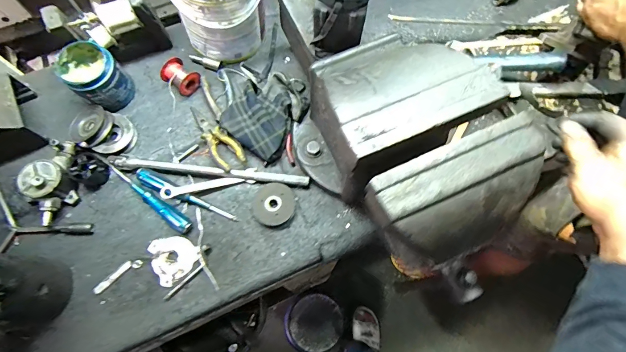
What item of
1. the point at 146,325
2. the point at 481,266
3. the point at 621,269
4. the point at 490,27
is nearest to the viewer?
the point at 621,269

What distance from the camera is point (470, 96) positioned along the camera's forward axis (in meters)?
0.397

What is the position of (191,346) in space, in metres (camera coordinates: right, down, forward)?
(-0.329, 0.462, 0.935)

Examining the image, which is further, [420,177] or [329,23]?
[329,23]

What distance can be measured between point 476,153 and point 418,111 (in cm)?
7.7

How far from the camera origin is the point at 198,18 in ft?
1.948

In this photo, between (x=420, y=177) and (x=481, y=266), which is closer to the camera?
(x=420, y=177)

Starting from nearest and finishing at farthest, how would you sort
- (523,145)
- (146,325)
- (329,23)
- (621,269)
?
1. (621,269)
2. (523,145)
3. (329,23)
4. (146,325)

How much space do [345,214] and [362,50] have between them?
0.278 m

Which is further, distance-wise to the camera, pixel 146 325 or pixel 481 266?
pixel 481 266

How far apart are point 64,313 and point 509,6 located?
1.073 metres

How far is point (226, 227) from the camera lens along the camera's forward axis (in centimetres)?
62.0

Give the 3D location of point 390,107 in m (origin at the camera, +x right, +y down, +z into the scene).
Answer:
(0.090, -0.079, 0.398)

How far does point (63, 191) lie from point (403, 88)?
0.588 meters

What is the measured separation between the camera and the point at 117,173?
0.643m

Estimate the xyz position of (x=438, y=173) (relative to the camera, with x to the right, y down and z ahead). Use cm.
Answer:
(13.3, -0.3, 36.7)

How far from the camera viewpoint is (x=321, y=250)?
60.7 centimetres

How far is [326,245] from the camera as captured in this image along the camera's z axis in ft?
1.998

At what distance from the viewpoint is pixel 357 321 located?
1247 millimetres

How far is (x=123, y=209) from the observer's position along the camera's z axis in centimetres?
62.6

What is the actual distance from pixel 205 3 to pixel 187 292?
0.481 metres

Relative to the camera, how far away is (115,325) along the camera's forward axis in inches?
22.74

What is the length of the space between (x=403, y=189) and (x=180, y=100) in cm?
51.4
